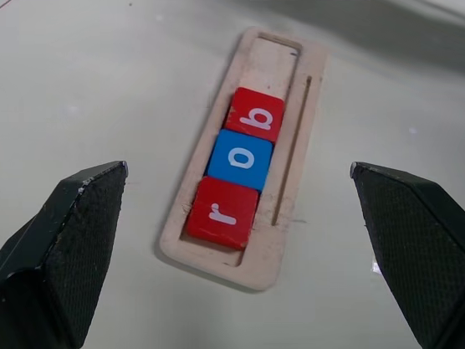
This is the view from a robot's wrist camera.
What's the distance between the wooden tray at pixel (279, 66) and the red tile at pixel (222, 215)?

approximately 107 mm

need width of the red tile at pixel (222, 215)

approximately 29 mm

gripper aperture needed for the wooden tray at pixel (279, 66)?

approximately 57 mm

